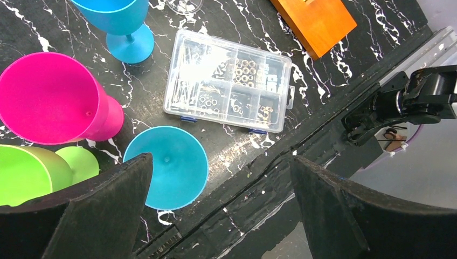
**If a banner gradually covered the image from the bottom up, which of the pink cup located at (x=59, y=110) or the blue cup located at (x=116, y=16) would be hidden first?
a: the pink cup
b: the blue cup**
a

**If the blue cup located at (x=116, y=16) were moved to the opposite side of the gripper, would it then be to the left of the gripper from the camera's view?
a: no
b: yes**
a

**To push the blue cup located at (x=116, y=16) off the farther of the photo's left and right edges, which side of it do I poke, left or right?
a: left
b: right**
a

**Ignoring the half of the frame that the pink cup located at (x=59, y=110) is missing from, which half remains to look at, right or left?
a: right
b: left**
b

